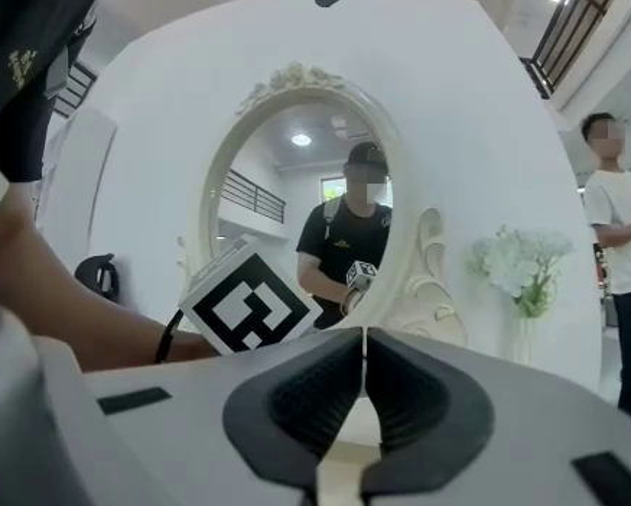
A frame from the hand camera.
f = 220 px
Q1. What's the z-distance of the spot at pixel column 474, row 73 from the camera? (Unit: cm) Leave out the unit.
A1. 34.7

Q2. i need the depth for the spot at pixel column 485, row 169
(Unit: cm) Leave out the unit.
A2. 33.1

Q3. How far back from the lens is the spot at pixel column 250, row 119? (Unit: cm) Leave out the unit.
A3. 53.7

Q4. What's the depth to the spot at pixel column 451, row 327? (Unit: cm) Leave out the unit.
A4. 31.2

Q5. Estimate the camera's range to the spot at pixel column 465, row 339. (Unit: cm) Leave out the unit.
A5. 30.0

